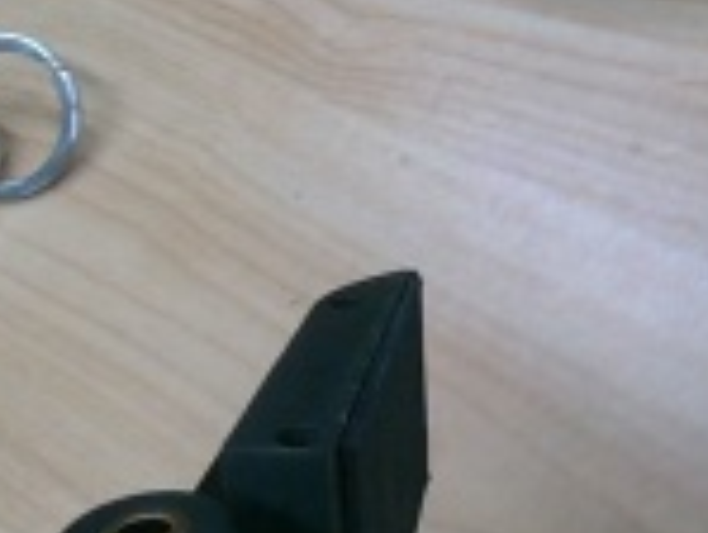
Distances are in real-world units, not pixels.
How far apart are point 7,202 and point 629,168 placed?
4.50 inches

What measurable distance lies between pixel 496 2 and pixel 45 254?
0.093 m

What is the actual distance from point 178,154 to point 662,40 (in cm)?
9.0

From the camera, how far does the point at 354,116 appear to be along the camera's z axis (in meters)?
0.191

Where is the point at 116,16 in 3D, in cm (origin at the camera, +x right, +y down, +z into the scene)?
(-4.5, -4.9, 22.0)

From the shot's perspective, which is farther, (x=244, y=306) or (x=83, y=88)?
(x=83, y=88)

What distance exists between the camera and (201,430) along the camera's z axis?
17.0 cm

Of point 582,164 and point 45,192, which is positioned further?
point 45,192

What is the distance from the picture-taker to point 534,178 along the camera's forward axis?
0.173 m

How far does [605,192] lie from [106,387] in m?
0.088

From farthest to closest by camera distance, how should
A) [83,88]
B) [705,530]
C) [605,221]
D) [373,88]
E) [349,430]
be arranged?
[83,88]
[373,88]
[605,221]
[705,530]
[349,430]

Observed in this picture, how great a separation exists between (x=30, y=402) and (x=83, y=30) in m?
0.079

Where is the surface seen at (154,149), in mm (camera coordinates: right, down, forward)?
(-35, -21, 201)

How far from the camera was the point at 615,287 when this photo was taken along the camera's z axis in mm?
159

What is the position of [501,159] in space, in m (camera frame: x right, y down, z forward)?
(0.026, -0.018, 0.177)

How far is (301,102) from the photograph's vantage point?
19.6cm

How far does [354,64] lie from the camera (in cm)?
19.7

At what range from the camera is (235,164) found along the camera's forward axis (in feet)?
0.636

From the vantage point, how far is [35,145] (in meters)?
0.210

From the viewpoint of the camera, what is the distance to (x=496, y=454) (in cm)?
15.3

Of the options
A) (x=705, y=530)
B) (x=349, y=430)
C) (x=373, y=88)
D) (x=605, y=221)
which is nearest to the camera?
(x=349, y=430)

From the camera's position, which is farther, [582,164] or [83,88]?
[83,88]

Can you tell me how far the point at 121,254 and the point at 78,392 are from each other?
2.6cm
